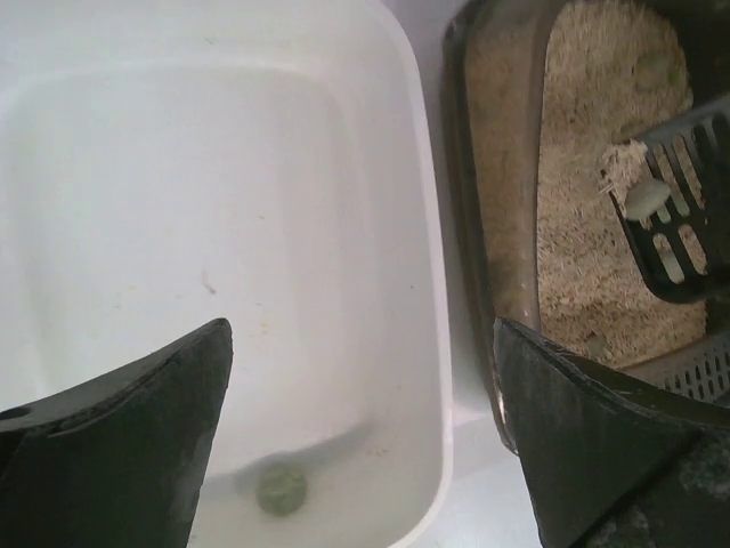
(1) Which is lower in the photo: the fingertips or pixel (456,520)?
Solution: pixel (456,520)
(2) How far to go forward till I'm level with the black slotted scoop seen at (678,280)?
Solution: 9.8 centimeters
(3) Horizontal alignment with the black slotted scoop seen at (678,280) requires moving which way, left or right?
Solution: right
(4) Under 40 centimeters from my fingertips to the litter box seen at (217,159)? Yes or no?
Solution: yes
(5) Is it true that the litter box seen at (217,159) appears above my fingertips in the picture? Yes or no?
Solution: yes
